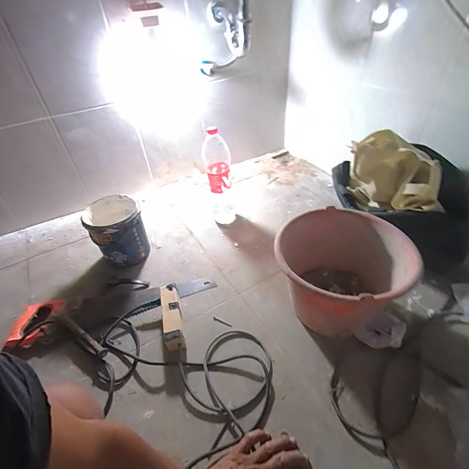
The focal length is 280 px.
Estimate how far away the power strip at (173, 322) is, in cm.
69.0
